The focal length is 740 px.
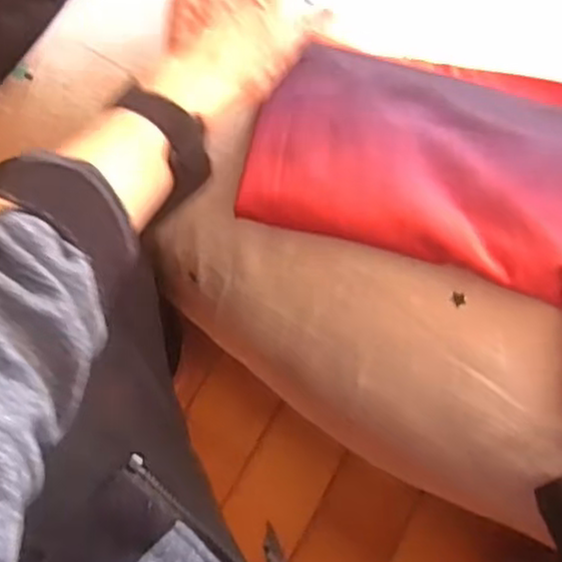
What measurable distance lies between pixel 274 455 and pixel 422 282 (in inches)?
15.93

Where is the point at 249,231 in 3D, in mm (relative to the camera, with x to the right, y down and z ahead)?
(-23, -36, 537)

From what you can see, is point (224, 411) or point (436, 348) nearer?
point (436, 348)

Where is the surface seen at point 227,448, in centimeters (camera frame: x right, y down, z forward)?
(-6.2, 18.5, 86.8)

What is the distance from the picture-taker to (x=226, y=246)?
0.547 meters

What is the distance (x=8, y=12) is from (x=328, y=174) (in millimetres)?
258

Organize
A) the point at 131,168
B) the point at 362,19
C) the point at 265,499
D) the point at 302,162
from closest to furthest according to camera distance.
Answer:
1. the point at 131,168
2. the point at 302,162
3. the point at 362,19
4. the point at 265,499

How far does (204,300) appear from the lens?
589mm

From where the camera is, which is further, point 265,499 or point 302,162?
point 265,499

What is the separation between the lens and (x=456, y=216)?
0.506 metres

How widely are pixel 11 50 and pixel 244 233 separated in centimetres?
21.9

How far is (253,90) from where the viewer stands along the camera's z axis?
1.526 ft

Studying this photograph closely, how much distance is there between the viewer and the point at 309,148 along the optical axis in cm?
50.9

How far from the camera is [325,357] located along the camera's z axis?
56.3 cm

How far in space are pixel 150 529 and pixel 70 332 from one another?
0.573ft

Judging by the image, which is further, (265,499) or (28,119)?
(265,499)

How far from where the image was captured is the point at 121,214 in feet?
1.192

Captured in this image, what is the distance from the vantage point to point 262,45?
0.460 m

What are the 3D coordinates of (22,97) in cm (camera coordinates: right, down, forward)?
(-19.8, -14.0, 54.1)

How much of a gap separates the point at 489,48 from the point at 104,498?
45.2 centimetres

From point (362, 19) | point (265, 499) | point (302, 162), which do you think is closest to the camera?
point (302, 162)

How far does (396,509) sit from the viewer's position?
0.886 metres

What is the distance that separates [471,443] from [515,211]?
0.557 feet
